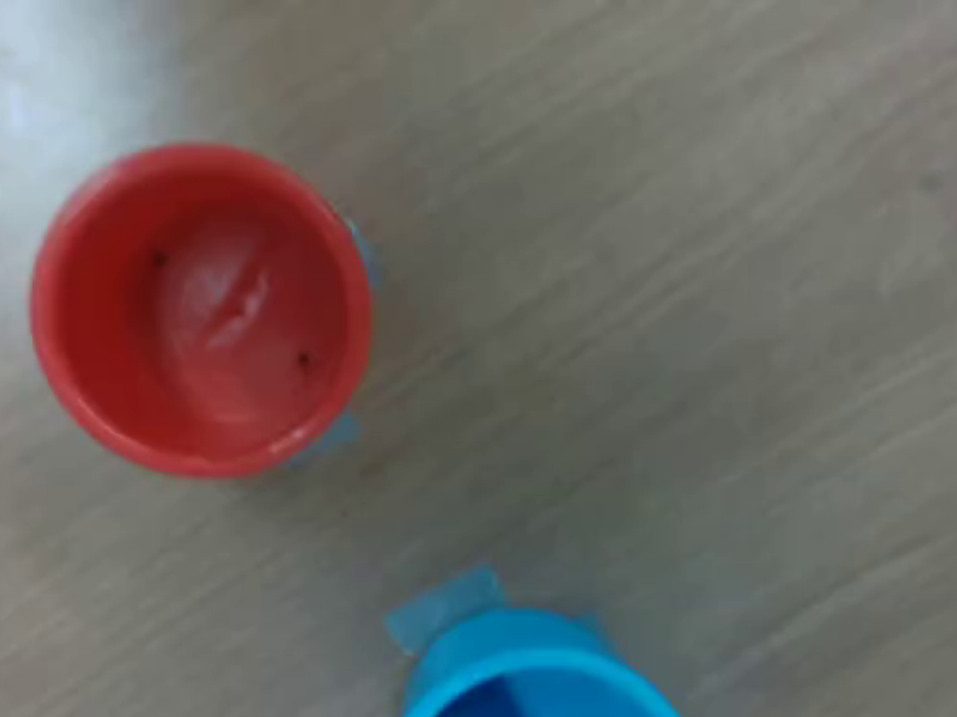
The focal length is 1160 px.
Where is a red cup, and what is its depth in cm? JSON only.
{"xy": [204, 293], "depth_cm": 39.7}
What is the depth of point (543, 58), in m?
0.396
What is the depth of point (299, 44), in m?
0.392
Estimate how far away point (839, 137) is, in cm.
40.6
